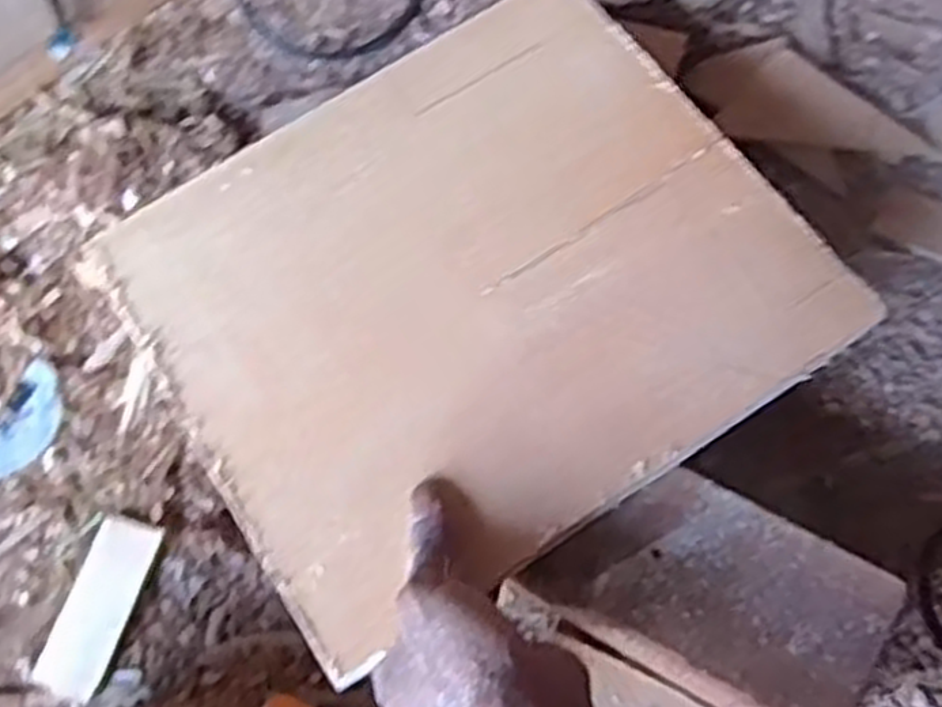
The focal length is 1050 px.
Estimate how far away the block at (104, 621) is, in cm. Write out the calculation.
Opposite edges: (141, 522), (57, 699)
Real size ≈ 10.6 cm
Size in the image = √((141 - 57)² + (699 - 522)²) = 196 px
Distance from the camera = focal length · real size / size in the image = 1050 · 10.6 / 196 = 56.8 cm
